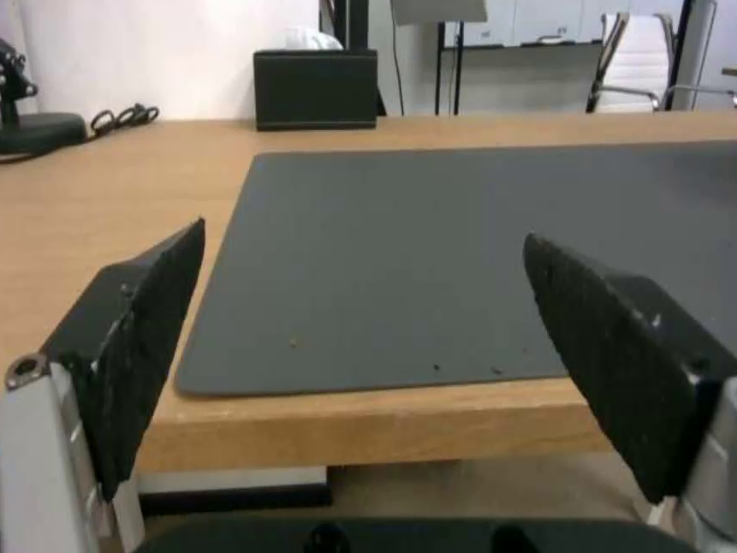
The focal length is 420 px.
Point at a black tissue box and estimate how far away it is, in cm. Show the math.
Position in the image: (306, 89)
Edge pixels: (255, 90), (377, 89)
Apparent size = sqrt((377 - 255)^2 + (90 - 89)^2) = 122 px
Real size: about 19.9 cm
Distance from the camera = focal length * real size / apparent size = 420 * 19.9 / 122 = 68.5 cm
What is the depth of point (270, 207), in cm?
39.3
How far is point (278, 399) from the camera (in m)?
0.201
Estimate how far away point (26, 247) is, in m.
0.331
